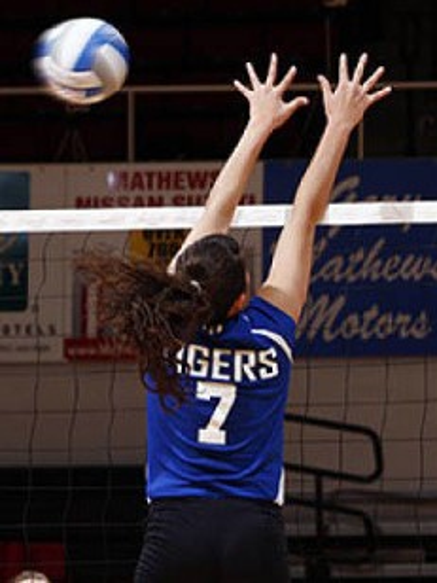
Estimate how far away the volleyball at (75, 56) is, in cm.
884.5
